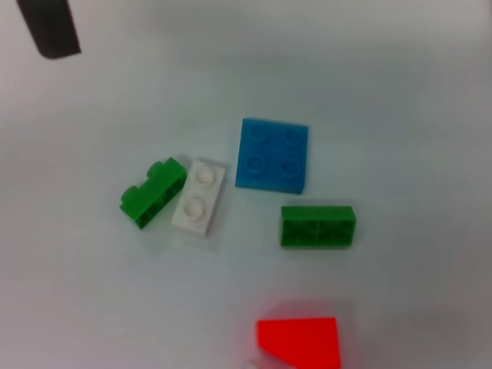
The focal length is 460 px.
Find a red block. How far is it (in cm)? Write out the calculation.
Position in the image: (300, 341)
Edges: (257, 343), (339, 343)
Span in pixels = 339 − 257 = 82 px
Actual span ≈ 3.2 cm
Depth = focal length × actual span ÷ span in pixels = 460 × 3.2 ÷ 82 = 18.0 cm
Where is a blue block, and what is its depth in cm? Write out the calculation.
Position in the image: (273, 154)
Edges: (238, 151), (306, 160)
Span in pixels = √((306 − 238)² + (160 − 151)²) = 69 px
Actual span ≈ 3.1 cm
Depth = focal length × actual span ÷ span in pixels = 460 × 3.1 ÷ 69 = 20.7 cm
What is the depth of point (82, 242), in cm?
20.5
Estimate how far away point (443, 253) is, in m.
0.21
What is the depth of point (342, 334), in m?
0.20
